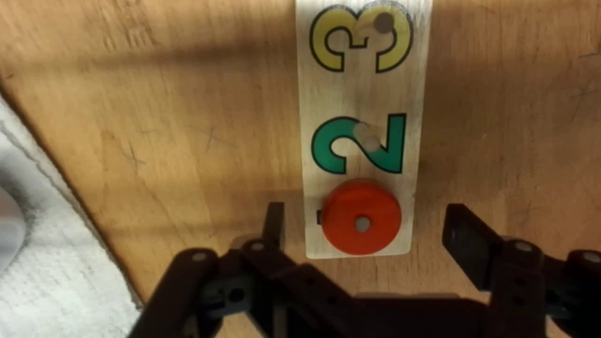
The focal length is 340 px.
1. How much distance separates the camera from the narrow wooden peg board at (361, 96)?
156 millimeters from the camera.
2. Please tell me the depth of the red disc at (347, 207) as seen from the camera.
Maybe 159 millimeters.
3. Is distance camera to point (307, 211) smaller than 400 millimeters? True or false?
true
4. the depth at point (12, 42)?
I'd say 145 millimeters.
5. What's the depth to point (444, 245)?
Maybe 162 millimeters.
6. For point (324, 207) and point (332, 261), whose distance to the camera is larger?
Farther: point (332, 261)
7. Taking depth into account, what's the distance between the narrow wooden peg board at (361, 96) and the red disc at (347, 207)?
51 millimeters or so.
